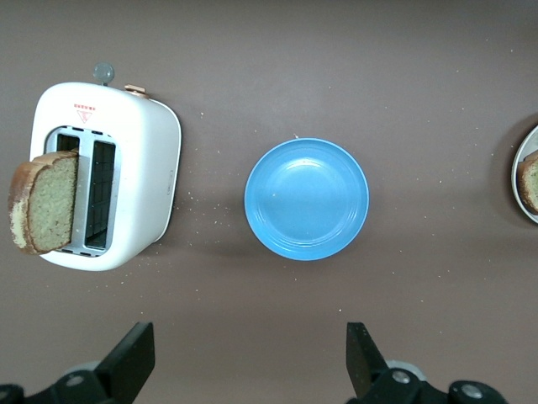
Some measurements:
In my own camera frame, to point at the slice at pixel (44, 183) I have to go up.
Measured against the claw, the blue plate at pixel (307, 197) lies right.
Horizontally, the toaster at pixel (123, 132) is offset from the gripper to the left.
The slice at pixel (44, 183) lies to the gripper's left.
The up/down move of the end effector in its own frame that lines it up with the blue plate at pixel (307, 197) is 4 centimetres up.
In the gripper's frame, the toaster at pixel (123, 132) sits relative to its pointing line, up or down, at 13 centimetres up.
